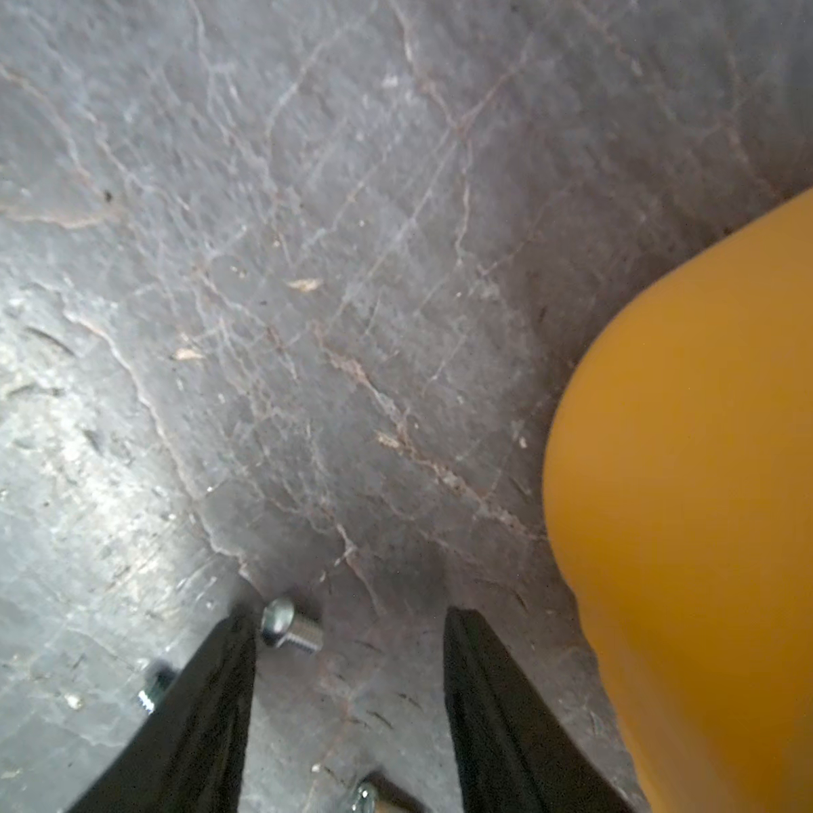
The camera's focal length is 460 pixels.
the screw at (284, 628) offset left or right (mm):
left 15
